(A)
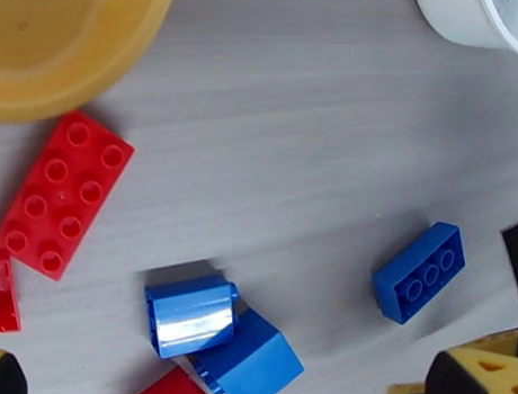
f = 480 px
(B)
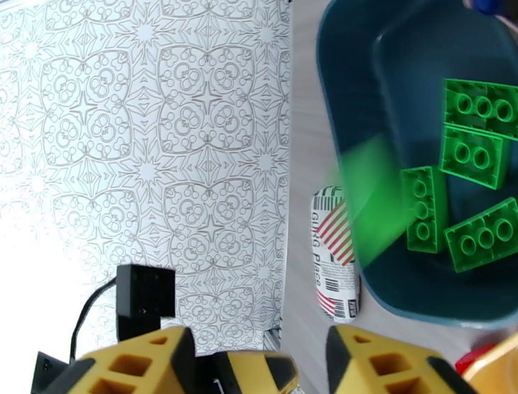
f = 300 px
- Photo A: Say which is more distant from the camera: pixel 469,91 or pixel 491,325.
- pixel 491,325
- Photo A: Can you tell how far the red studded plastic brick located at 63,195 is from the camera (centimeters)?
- about 17.1 cm
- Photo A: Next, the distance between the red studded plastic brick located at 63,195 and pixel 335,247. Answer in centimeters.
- about 15.3 cm
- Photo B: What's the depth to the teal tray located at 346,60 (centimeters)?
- about 23.5 cm
